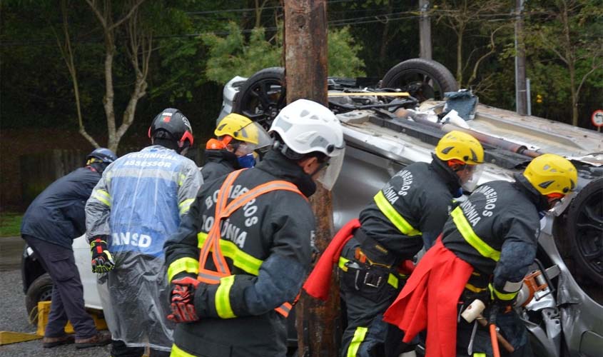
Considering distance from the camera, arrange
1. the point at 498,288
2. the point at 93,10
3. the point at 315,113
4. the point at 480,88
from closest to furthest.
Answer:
the point at 315,113 < the point at 498,288 < the point at 93,10 < the point at 480,88

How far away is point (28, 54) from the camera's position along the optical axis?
73.0ft

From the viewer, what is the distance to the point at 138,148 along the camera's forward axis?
2478 centimetres

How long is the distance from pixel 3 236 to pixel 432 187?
1352 centimetres

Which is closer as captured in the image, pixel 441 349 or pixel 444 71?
pixel 441 349

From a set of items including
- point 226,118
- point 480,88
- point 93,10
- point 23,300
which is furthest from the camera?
point 480,88

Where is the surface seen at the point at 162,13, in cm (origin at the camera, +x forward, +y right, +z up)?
(2019, -363, 429)

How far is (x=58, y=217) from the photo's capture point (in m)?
6.45

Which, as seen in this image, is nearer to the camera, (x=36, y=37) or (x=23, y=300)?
(x=23, y=300)

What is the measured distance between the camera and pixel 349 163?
5246 millimetres

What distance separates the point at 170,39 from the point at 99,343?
16336 mm

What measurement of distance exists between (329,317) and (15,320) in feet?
13.6

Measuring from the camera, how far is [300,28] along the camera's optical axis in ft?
15.2

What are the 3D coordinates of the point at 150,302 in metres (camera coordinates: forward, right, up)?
(4.61, -0.90, -0.74)

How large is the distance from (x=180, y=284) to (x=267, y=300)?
38 cm

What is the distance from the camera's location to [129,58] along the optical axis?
2284cm

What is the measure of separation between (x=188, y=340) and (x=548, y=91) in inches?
825

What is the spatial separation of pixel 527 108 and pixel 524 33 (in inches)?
73.9

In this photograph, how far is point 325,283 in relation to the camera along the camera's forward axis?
4.68 metres

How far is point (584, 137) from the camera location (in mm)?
5750

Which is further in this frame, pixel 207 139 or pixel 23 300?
pixel 207 139

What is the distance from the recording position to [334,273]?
492 centimetres

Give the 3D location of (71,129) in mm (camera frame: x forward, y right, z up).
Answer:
(25562, -7613, 1615)
